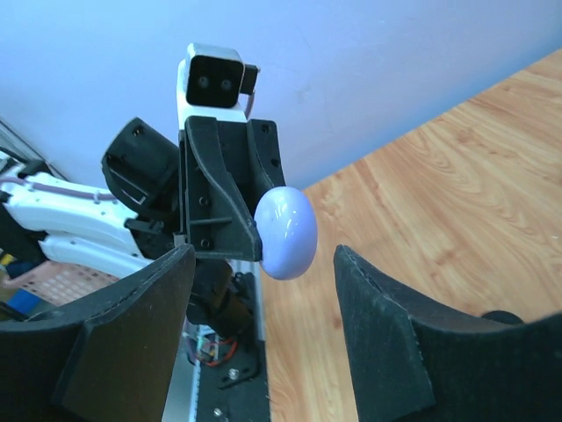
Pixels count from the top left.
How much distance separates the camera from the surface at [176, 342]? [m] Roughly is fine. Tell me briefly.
Somewhere near 0.12 meters.

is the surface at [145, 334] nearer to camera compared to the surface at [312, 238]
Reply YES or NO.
YES

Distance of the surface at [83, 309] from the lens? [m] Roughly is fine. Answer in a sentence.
It's roughly 0.08 meters from the lens.

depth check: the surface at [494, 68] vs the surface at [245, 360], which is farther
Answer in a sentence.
The more distant is the surface at [494, 68].

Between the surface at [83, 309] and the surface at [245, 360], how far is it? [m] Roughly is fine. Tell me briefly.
Estimated: 0.45 meters.

